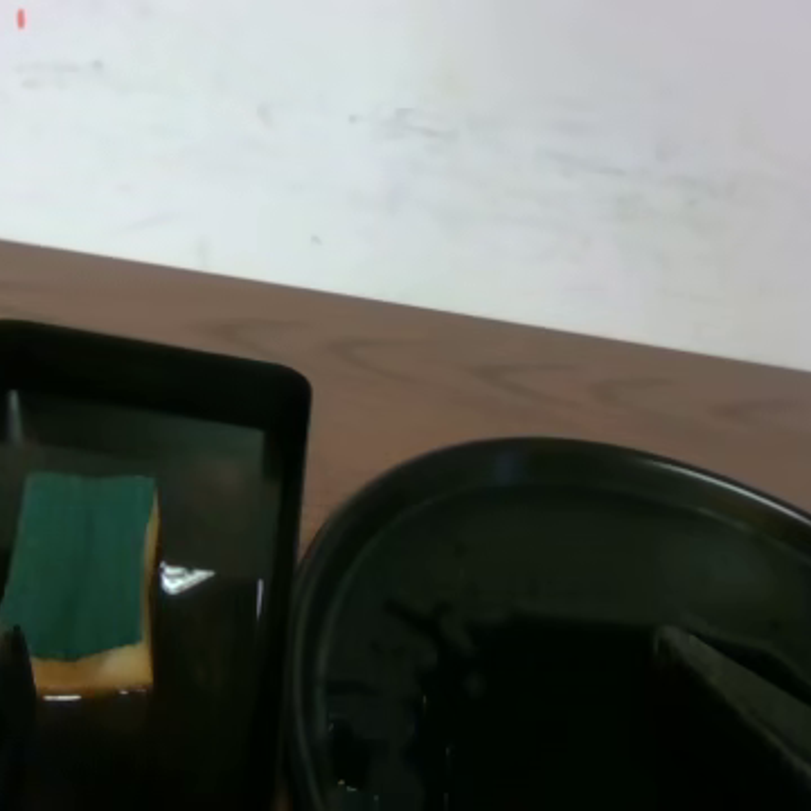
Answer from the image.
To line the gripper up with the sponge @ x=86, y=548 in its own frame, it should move 3.8 inches to the left and 4.1 inches down.
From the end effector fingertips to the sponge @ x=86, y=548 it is 8.5 inches.
